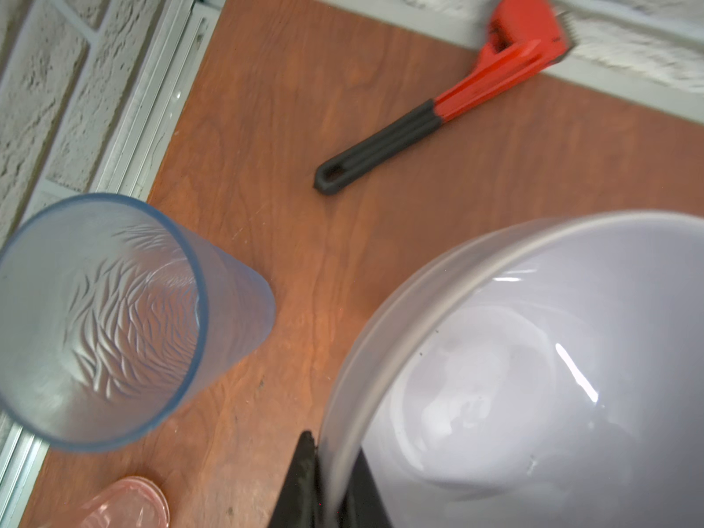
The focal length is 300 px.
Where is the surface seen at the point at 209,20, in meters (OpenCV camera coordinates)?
(-0.132, -0.209, 0.271)

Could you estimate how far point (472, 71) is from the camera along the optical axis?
26.0cm

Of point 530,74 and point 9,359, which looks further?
point 530,74

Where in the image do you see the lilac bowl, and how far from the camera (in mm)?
(555, 365), 128 mm

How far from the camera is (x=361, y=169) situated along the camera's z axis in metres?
0.237

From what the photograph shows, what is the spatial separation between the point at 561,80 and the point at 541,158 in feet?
0.213

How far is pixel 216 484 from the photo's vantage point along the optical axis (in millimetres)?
217

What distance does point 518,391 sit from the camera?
0.427ft

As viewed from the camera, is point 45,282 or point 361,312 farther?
point 361,312

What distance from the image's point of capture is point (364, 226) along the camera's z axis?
0.244m

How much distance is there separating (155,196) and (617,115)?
0.386 metres

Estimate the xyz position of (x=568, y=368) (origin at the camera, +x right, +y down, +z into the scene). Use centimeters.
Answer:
(8.8, 4.0, 12.8)

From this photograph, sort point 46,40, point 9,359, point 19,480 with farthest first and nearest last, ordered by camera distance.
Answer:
point 19,480
point 46,40
point 9,359

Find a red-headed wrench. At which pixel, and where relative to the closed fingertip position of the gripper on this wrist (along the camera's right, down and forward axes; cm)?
[462, 91], offset (9.4, -18.0, 15.4)

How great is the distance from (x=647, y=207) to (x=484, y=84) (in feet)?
0.517

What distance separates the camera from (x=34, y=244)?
0.099 m

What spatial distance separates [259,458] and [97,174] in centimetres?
29.7

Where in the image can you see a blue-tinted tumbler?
(97, 320)

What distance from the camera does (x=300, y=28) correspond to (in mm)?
263

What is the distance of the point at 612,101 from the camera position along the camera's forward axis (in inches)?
10.40
